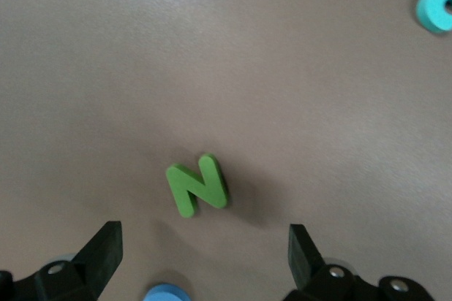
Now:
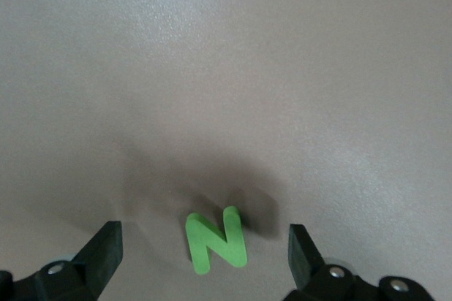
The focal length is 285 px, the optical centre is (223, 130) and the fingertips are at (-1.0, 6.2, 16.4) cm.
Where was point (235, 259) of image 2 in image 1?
[215, 200]
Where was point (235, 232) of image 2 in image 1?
[211, 174]
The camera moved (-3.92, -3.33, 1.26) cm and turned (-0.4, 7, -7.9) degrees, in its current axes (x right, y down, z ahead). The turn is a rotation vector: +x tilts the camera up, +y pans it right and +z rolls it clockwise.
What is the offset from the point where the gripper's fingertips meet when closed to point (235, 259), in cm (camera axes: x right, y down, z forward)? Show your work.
Match in image 1: (215, 200)
Lens distortion: small
Corrected for the turn = (215, 200) rotated by (0.4, -7, 7.9) degrees = (170, 195)
Parallax in x = 170 − 235 = -65 px
Pixels from centre = 170 − 223 = -53 px
Depth = (focal length × move right − pixels from centre × move ahead) / parallax = (285 × (-3.92) − (-53) × 1.26) / (-65) = (-1117.2 − (-66.78)) / (-65) = -1050.42 / (-65) = 16.2 cm
Right of the camera = (x − centre x) × depth / focal length = (235 − 223) × 16.2 / 285 = 0.7 cm
Down from the camera = (y − centre y) × depth / focal length = (259 − 130) × 16.2 / 285 = 7.3 cm
Offset = (right, down, depth) − fingertips = (0.7, 7.3, 16.2) − (-1.0, 6.2, 16.4) = (1.7, 1.1, -0.2) cm
Between the fingers? maybe
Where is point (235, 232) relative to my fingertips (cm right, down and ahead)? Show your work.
Match in image 1: (211, 174)
Lens distortion: small
Corrected for the turn = (211, 174) rotated by (0.4, -7, 7.9) degrees = (170, 168)
Parallax in x = 170 − 235 = -65 px
Pixels from centre = 170 − 223 = -53 px
Depth = (focal length × move right − pixels from centre × move ahead) / parallax = (285 × (-3.92) − (-53) × 1.26) / (-65) = (-1117.2 − (-66.78)) / (-65) = -1050.42 / (-65) = 16.2 cm
Right of the camera = (x − centre x) × depth / focal length = (235 − 223) × 16.2 / 285 = 0.7 cm
Down from the camera = (y − centre y) × depth / focal length = (232 − 130) × 16.2 / 285 = 5.8 cm
Offset = (right, down, depth) − fingertips = (0.7, 5.8, 16.2) − (-1.0, 6.2, 16.4) = (1.7, -0.4, -0.2) cm
Between the fingers? yes
